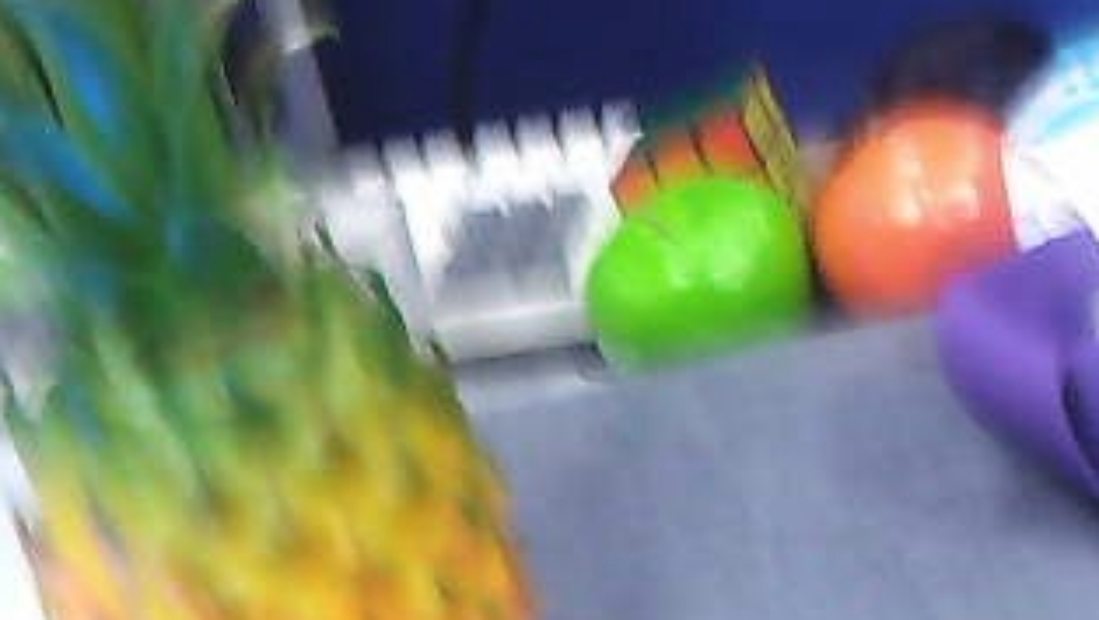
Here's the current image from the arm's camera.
Operator: Relative to the pineapple, is the green apple farther from or closer to the camera?
Robot: Farther.
Operator: Which way along the image's horizontal axis does the pineapple need to go to meet the green apple? Reply with left or right.
Robot: Right.
Operator: Regarding the picture, is the green apple down or up from the pineapple?
Robot: Up.
Operator: In terms of width, is the green apple larger than 30 millimetres? (yes/no)
Robot: Yes.
